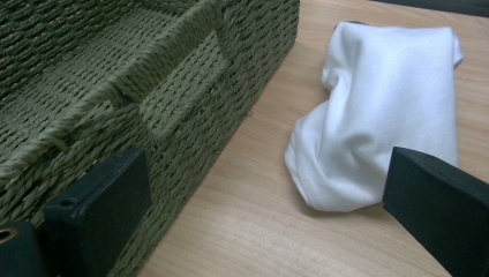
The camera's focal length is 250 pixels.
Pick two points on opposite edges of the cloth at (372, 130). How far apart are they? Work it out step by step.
Physical size ≈ 13.7 cm
Opposite edges: (368, 204), (378, 27)
Apparent size = √((378 − 368)² + (204 − 27)²) = 177 px
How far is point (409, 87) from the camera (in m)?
0.167
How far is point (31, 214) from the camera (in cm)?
9.6
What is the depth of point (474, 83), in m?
0.253
